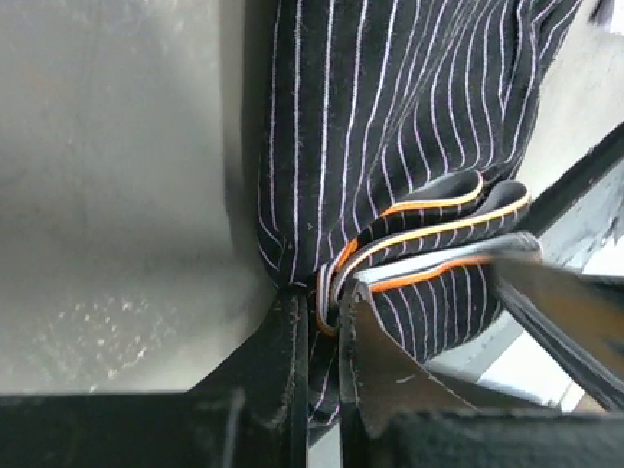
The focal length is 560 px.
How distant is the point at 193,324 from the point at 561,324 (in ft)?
0.32

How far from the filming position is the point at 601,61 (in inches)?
8.75

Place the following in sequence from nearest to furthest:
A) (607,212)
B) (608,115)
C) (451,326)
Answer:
1. (451,326)
2. (608,115)
3. (607,212)

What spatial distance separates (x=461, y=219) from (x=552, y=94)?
0.285 ft

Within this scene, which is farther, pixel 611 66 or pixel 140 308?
pixel 611 66

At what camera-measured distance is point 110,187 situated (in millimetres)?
99

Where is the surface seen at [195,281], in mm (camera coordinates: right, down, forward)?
(-27, 11, 129)

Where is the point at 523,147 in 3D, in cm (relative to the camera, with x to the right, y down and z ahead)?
(6.1, -2.5, 15.9)

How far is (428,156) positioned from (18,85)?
9.1cm

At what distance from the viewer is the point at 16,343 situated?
10.5 centimetres

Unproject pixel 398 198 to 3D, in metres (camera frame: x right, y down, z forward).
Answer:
(0.021, -0.009, 0.137)

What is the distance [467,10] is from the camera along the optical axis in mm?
120

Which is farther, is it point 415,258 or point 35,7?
point 415,258

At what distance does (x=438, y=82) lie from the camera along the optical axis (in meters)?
0.13

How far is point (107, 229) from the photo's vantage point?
10.4 cm

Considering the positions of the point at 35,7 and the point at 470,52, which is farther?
the point at 470,52

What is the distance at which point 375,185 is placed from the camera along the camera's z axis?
5.15 inches

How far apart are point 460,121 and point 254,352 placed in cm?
7.9

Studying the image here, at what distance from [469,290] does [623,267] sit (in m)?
0.49

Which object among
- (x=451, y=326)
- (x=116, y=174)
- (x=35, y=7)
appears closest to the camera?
(x=35, y=7)

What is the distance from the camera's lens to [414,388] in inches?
3.20

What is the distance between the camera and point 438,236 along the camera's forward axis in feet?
0.49

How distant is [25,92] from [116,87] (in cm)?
1.4
